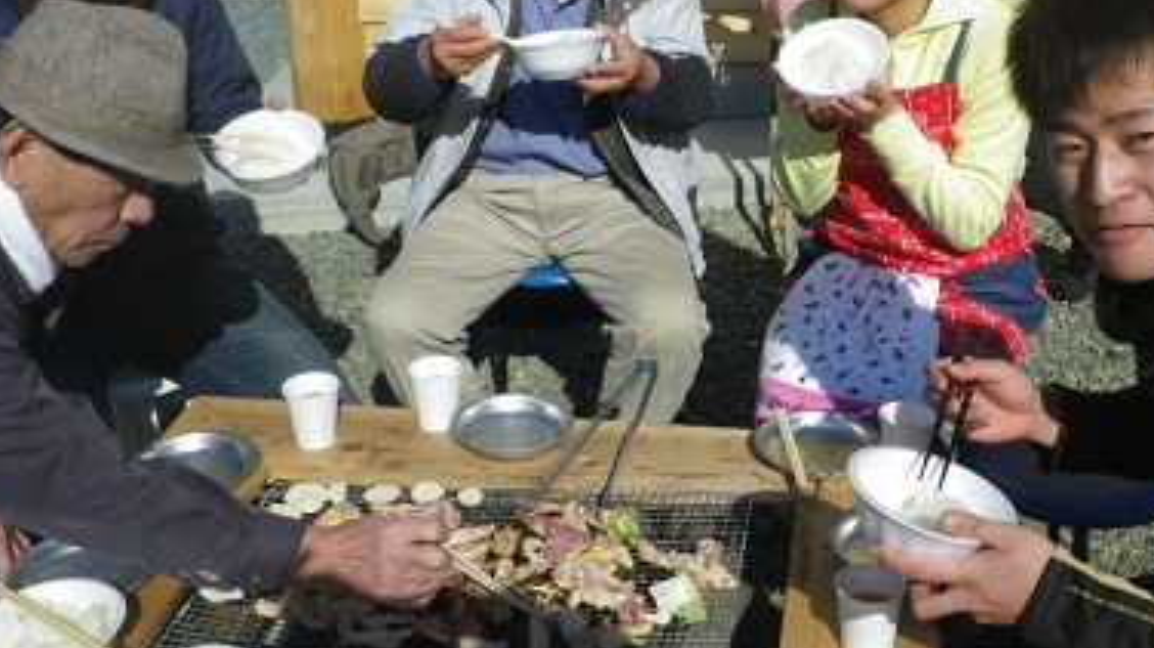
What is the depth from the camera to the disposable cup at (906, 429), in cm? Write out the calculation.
Edges: (877, 423), (935, 423)
Real span across the line of sight ~ 7.4 cm
Span in the image = 935 - 877 = 58 px
Focal length ~ 1530 px
Depth = focal length * real span / span in the image = 1530 * 7.4 / 58 = 195.2 cm
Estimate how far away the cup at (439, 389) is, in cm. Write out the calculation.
Edges: (436, 354), (436, 434)
Real span across the line of sight ~ 11.0 cm
Span in the image = 434 - 354 = 80 px
Depth = focal length * real span / span in the image = 1530 * 11.0 / 80 = 210.4 cm
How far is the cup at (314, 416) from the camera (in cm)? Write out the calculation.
Edges: (311, 370), (311, 452)
Real span across the line of sight ~ 11.0 cm
Span in the image = 452 - 370 = 82 px
Depth = focal length * real span / span in the image = 1530 * 11.0 / 82 = 205.2 cm
